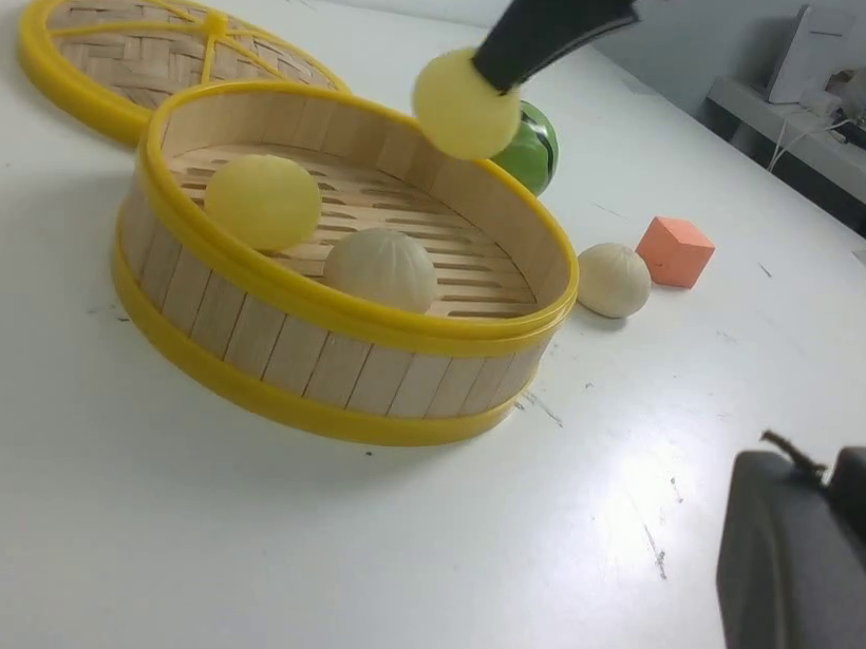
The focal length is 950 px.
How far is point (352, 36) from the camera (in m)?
0.873
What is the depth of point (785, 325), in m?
0.704
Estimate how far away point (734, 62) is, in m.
1.493
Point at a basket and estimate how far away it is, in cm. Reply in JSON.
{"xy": [368, 373], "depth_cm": 39.6}
